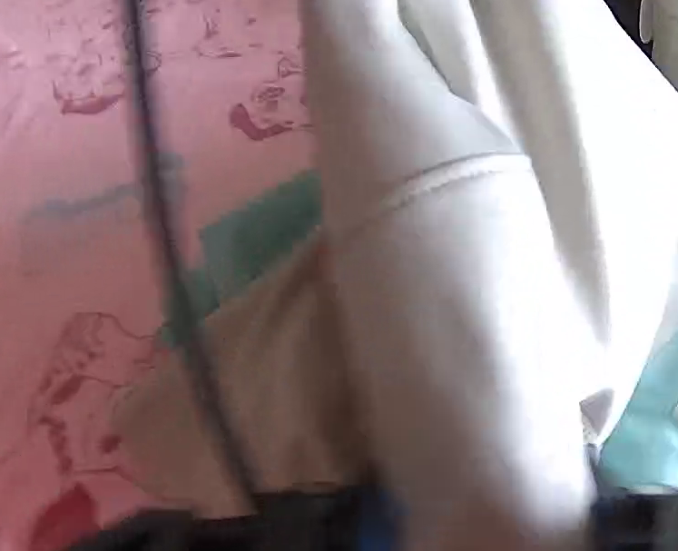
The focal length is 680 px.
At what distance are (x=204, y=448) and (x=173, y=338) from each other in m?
0.053

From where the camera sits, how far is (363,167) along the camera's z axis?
0.114 metres

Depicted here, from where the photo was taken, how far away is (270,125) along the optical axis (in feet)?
1.182

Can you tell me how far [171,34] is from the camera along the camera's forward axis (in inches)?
18.20

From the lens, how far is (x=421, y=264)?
0.108m

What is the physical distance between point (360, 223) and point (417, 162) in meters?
0.014

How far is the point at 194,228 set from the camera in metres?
0.314

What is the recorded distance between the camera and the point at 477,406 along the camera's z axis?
10.5cm

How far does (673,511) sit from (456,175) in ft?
0.204

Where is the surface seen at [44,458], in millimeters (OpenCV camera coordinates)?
(-120, 69, 243)

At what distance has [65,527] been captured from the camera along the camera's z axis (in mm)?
221

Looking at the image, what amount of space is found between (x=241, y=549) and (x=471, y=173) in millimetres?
68

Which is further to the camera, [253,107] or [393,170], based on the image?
[253,107]

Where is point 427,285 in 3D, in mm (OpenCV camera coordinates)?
(14, 2, 108)

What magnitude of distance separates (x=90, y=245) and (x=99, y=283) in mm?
28

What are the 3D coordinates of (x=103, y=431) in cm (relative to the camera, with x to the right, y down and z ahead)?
(-9.4, 5.8, 24.7)

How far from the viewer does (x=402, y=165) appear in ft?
0.363

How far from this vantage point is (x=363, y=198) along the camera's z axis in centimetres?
11.3
